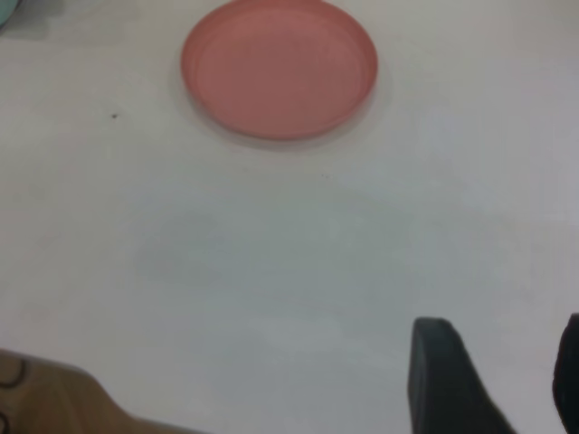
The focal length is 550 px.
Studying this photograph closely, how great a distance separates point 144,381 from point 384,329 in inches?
7.59

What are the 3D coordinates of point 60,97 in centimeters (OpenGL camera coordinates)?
(-23.0, 12.8, -56.8)

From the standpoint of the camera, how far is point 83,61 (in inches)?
23.41

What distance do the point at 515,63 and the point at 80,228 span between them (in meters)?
0.478

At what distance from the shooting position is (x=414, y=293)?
464mm

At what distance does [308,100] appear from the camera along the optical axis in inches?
22.22

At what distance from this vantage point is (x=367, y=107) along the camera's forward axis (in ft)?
1.863

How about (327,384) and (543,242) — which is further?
(543,242)

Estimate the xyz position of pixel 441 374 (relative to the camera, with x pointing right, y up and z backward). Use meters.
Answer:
(0.028, -0.027, -0.098)

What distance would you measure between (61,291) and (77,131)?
171mm

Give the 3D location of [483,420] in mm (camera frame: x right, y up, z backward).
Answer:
(31, -31, -85)

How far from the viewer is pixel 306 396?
42.0 centimetres

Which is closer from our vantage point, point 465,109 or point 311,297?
point 311,297

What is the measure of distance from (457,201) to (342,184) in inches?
4.19

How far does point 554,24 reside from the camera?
2.078 feet

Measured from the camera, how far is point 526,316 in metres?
0.455

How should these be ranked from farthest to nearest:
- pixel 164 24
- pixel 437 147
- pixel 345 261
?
pixel 164 24, pixel 437 147, pixel 345 261

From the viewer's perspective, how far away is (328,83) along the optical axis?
576mm

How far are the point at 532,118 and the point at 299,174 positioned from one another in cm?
24.6

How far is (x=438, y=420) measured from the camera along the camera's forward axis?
0.085m

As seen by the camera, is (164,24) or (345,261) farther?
(164,24)

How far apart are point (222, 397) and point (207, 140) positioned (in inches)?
9.79

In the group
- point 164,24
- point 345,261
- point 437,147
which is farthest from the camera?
point 164,24
